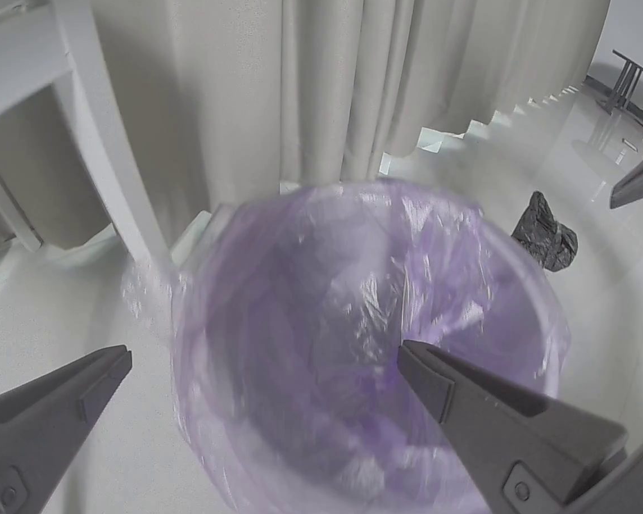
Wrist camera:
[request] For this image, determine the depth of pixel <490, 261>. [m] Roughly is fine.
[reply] Pixel <490, 261> lies at roughly 0.23 m from the camera.
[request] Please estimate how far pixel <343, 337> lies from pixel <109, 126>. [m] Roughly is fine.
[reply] A string stretched from pixel <343, 337> to pixel <109, 126> would measure 0.24 m.
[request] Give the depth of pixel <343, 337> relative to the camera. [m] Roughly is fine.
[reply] Pixel <343, 337> sits 0.26 m from the camera.
